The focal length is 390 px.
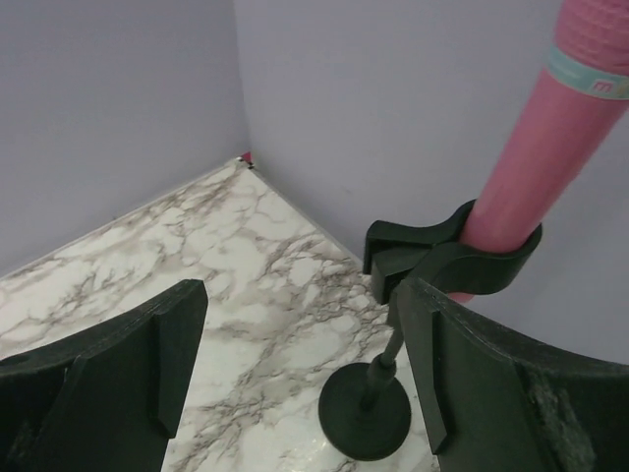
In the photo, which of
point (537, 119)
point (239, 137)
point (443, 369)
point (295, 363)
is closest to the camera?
point (443, 369)

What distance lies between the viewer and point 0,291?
1.778 feet

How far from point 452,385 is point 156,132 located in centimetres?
61.7

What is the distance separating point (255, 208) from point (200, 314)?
530 millimetres

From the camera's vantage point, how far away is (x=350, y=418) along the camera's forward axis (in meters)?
0.443

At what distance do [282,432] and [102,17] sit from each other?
0.536 metres

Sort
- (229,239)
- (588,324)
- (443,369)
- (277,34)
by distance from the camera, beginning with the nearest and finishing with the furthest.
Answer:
(443,369) < (588,324) < (277,34) < (229,239)

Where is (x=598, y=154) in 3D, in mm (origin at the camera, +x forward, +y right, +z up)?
(313, 230, 68)

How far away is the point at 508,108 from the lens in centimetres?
34.7

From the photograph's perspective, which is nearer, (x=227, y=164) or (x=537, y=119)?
(x=537, y=119)

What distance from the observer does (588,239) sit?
0.352 meters

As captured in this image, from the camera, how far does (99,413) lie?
7.5 centimetres

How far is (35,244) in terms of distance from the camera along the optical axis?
57.2 centimetres

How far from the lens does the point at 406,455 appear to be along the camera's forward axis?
1.415 ft

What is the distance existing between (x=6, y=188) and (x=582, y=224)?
669 mm

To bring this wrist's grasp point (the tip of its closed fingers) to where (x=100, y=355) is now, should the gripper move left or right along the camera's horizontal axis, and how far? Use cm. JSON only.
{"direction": "left", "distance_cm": 3.8}

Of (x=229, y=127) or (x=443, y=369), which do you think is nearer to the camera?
(x=443, y=369)

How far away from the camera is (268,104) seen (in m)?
0.633

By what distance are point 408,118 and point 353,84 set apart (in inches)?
3.42

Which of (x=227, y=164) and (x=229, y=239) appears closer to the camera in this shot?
(x=229, y=239)

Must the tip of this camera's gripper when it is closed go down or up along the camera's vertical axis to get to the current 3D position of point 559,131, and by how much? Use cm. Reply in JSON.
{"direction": "up", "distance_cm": 6.1}

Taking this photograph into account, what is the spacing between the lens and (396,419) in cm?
44.3

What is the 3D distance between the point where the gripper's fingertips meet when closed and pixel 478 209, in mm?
113

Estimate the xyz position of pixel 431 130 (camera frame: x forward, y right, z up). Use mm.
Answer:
(421, 126, 118)

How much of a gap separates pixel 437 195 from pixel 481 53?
166mm

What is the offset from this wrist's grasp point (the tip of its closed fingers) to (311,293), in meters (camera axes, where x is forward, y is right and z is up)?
(0.411, -0.003, -0.060)

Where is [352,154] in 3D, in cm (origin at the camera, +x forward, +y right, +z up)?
(54.2, 4.9, 11.7)
